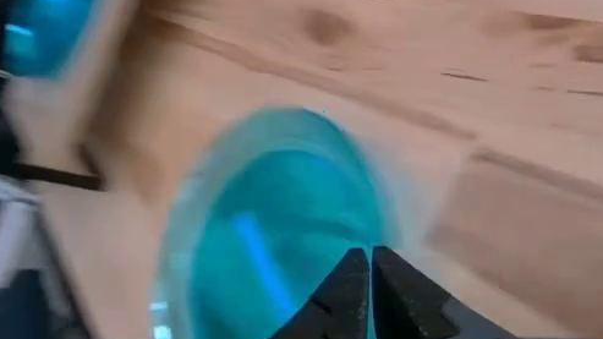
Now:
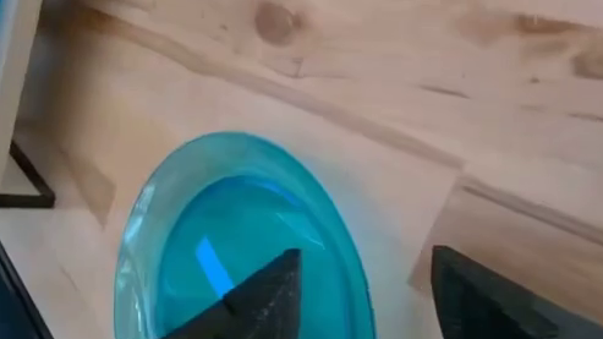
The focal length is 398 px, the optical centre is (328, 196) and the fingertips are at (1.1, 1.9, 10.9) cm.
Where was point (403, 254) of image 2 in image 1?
[423, 215]
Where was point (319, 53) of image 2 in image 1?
[362, 50]
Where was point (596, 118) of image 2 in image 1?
[593, 93]
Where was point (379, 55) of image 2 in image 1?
[413, 50]
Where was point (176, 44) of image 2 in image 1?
[234, 47]
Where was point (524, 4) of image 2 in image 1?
[535, 6]
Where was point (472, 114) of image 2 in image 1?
[488, 95]
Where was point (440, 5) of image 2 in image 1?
[467, 9]
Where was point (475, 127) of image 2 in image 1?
[490, 105]
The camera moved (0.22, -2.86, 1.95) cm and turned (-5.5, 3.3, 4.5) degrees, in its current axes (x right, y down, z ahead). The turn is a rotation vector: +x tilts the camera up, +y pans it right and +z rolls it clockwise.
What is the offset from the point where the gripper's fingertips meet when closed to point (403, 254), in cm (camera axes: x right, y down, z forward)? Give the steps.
Match in image 1: (423, 215)
Lens distortion: small
Corrected for the turn = (423, 215) rotated by (5.5, -3.3, -4.5) degrees = (399, 170)
Disparity in y = 170 − 254 = -84 px
Pixels from centre = 170 − 196 = -26 px
Depth = (focal length × move down − pixels from centre × move ahead) / disparity = (398 × (-2.86) − (-26) × 1.95) / (-84) = (-1138.28 − (-50.7)) / (-84) = -1087.58 / (-84) = 12.9 cm
Right of the camera = (x − centre x) × depth / focal length = (403 − 328) × 12.9 / 398 = 2.4 cm
Down from the camera = (y − centre y) × depth / focal length = (254 − 196) × 12.9 / 398 = 1.9 cm
From the fingertips = (right, down, depth) − fingertips = (2.4, 1.9, 12.9) − (1.1, 1.9, 10.9) = (1.3, 0.0, 2.0) cm
Between the fingers? no
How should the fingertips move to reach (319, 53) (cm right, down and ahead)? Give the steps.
Match in image 1: (362, 50)
Lens distortion: small
Corrected for the turn = (362, 50) rotated by (5.5, -3.3, -4.5) degrees = (326, 4)
Disparity in y = 4 − 53 = -49 px
Pixels from centre = 4 − 196 = -192 px
Depth = (focal length × move down − pixels from centre × move ahead) / disparity = (398 × (-2.86) − (-192) × 1.95) / (-49) = (-1138.28 − (-374.4)) / (-49) = -763.88 / (-49) = 15.6 cm
Right of the camera = (x − centre x) × depth / focal length = (319 − 328) × 15.6 / 398 = -0.4 cm
Down from the camera = (y − centre y) × depth / focal length = (53 − 196) × 15.6 / 398 = -5.6 cm
From the fingertips = (right, down, depth) − fingertips = (-0.4, -5.6, 15.6) − (1.1, 1.9, 10.9) = (-1.5, -7.5, 4.7) cm
Between the fingers? no
